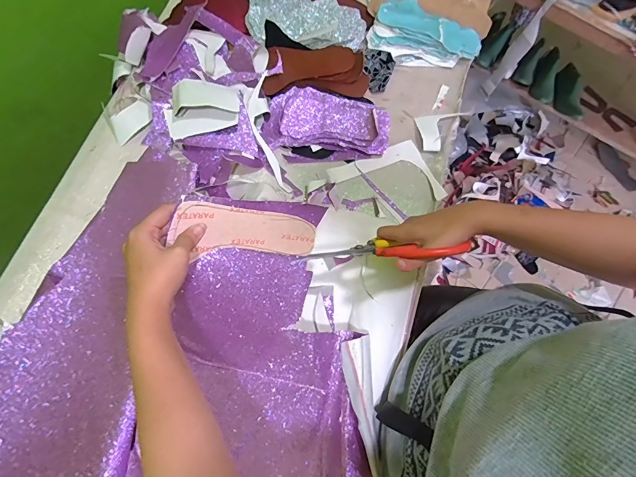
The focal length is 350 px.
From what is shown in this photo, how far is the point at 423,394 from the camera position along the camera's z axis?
396mm

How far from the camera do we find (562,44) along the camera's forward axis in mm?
1659

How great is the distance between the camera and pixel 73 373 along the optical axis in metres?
0.45

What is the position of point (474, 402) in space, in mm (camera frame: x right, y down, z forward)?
(131, 138, 293)

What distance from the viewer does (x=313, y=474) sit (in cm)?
43.8

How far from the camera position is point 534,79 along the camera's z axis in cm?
129.4

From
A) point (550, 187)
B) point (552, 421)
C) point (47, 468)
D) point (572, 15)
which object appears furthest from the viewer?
point (550, 187)

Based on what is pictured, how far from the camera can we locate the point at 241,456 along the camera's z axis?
44.3cm

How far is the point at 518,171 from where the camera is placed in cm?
144.2

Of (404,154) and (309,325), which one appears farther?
(404,154)

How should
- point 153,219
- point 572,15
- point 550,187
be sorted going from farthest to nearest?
point 550,187
point 572,15
point 153,219

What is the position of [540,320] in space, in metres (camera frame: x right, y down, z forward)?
(0.243, 0.089, 0.382)

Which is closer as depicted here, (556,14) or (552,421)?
(552,421)

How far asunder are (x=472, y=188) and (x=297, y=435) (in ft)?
4.11

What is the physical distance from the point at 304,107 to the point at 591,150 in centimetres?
150.7

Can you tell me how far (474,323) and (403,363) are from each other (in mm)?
110

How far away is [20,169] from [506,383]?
1251 mm

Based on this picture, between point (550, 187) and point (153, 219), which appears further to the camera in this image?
point (550, 187)

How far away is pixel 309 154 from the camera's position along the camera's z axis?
60.5 centimetres

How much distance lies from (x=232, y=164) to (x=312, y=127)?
149mm

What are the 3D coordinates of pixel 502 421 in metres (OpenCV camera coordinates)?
(0.131, 0.129, 0.248)

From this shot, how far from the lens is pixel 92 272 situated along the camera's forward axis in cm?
50.5

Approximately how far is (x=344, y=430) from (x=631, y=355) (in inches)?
12.54
